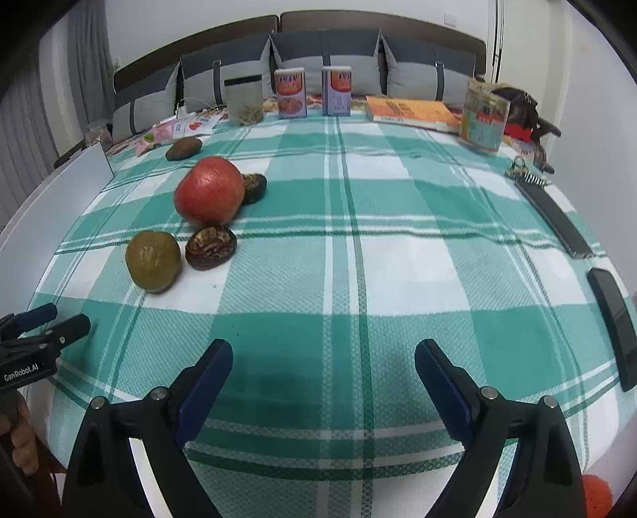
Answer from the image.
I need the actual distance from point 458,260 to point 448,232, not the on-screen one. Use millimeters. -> It's about 35 millimeters.
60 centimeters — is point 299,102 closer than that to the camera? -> yes
